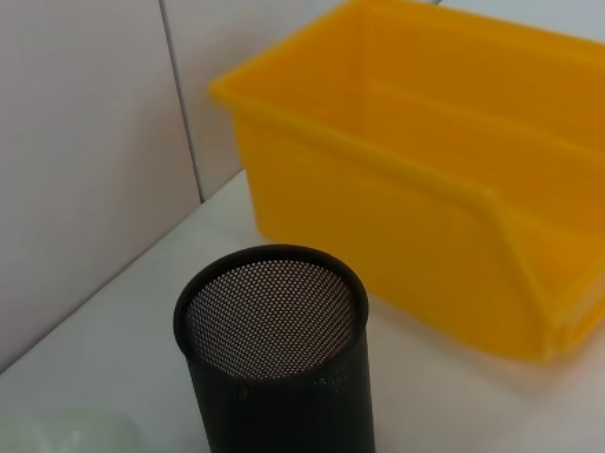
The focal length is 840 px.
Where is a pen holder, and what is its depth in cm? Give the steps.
Pixel: (279, 384)
Edges: (194, 389), (368, 381)
Size in the image = sqrt((368 - 194)^2 + (389 - 381)^2) = 174 px
Actual size ≈ 7.4 cm
Depth = focal length * actual size / size in the image = 840 * 7.4 / 174 = 35.7 cm
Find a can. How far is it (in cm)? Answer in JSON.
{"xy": [295, 439], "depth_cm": 34.9}
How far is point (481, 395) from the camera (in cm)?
42.5
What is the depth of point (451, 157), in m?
0.537
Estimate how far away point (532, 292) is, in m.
0.374
